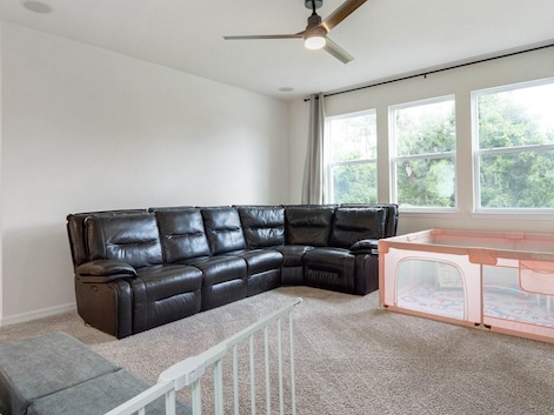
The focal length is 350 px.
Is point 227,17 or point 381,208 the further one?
point 381,208

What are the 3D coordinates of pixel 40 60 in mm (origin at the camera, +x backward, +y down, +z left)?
(-3398, -1433, 2295)

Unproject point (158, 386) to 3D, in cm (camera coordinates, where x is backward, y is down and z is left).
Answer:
(-70, 34, 23)

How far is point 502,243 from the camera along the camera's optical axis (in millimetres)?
3825

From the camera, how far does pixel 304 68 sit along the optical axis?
4.50 m

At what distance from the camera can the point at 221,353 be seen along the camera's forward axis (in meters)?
0.89

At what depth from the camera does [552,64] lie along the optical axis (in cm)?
372

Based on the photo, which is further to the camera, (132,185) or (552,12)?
(132,185)

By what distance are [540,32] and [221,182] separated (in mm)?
4129

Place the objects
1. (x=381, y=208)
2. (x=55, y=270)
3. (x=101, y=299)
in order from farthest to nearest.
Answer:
(x=381, y=208) > (x=55, y=270) > (x=101, y=299)

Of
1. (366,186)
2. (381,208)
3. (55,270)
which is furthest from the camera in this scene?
(366,186)

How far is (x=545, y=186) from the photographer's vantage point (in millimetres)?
3867

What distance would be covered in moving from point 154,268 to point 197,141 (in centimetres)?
204

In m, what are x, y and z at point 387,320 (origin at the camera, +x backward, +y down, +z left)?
(-3.17, 1.00, -0.99)

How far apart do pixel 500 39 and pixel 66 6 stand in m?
4.23

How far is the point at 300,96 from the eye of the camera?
19.4 feet

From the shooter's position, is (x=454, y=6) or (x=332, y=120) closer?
(x=454, y=6)

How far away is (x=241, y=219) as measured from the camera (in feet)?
15.4

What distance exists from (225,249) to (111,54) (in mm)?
2551

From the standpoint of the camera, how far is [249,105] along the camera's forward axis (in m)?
5.52

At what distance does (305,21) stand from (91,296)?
3.15 metres

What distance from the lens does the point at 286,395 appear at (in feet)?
7.10

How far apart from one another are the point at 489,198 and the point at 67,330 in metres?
4.68
